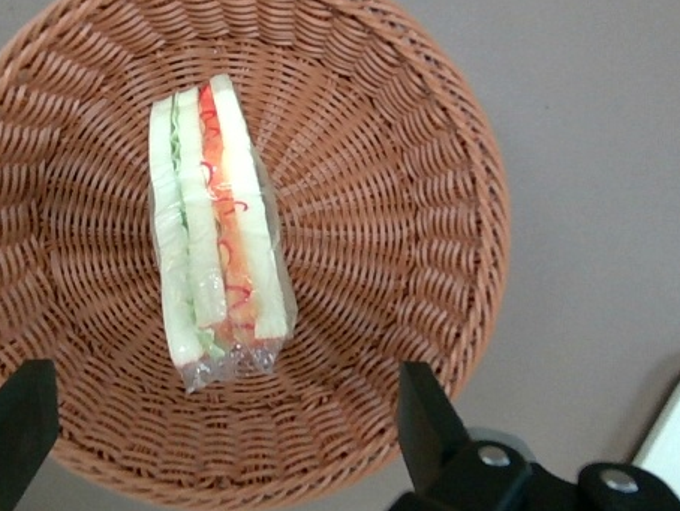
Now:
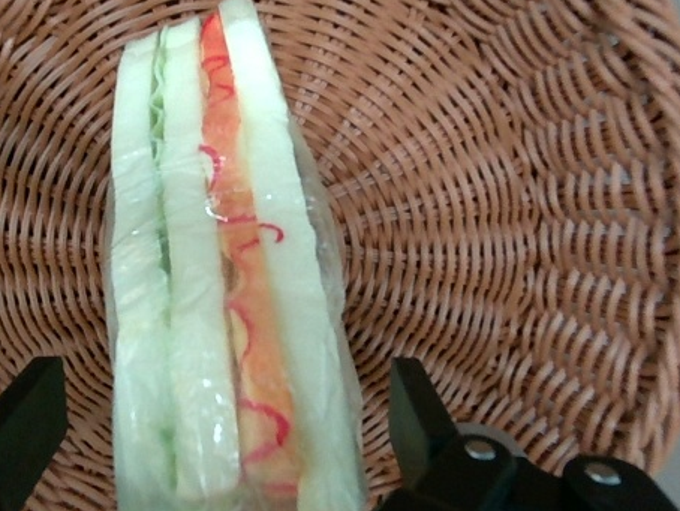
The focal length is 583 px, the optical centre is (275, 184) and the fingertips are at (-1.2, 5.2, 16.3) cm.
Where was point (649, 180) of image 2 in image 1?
[464, 179]
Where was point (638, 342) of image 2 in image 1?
[467, 278]
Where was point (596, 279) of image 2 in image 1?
[446, 243]
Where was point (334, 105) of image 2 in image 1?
[281, 138]
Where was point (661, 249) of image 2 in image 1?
[474, 220]
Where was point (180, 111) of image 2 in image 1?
[189, 143]
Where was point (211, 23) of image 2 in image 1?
[205, 91]
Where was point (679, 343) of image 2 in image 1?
[484, 276]
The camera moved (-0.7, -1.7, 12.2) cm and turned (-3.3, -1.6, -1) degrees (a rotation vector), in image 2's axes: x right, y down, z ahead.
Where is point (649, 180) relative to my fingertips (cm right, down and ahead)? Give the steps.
Match in image 1: (464, 179)
Lens distortion: small
With the camera's turn undone = (464, 179) rotated by (3.3, 1.6, 1) degrees = (483, 149)
Shift in x = 483 - 649 = -166 px
Pixels from centre = 483 - 275 = 208 px
Depth = (focal length * move right - pixels from centre * move ahead) / shift = (583 * (-0.7) - 208 * 12.2) / (-166) = (-408.1 - 2537.6) / (-166) = -2945.7 / (-166) = 17.7 cm
Right of the camera = (x - centre x) * depth / focal length = (649 - 275) * 17.7 / 583 = 11.4 cm
Down from the camera = (y - centre y) * depth / focal length = (180 - 184) * 17.7 / 583 = -0.1 cm
Offset = (right, down, depth) - fingertips = (11.4, -0.1, 17.7) - (-1.2, 5.2, 16.3) = (12.6, -5.3, 1.4) cm
Between the fingers? no
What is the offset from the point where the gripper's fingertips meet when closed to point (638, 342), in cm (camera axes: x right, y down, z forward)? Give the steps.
Match in image 1: (467, 278)
Lens distortion: small
With the camera's turn undone = (467, 278) rotated by (3.3, 1.6, 1) degrees = (482, 248)
Shift in x = 482 - 638 = -156 px
Pixels from centre = 482 - 275 = 207 px
Depth = (focal length * move right - pixels from centre * move ahead) / shift = (583 * (-0.7) - 207 * 12.2) / (-156) = (-408.1 - 2525.4) / (-156) = -2933.5 / (-156) = 18.8 cm
Right of the camera = (x - centre x) * depth / focal length = (638 - 275) * 18.8 / 583 = 11.7 cm
Down from the camera = (y - centre y) * depth / focal length = (342 - 184) * 18.8 / 583 = 5.1 cm
Offset = (right, down, depth) - fingertips = (11.7, 5.1, 18.8) - (-1.2, 5.2, 16.3) = (12.9, -0.1, 2.5) cm
Between the fingers? no
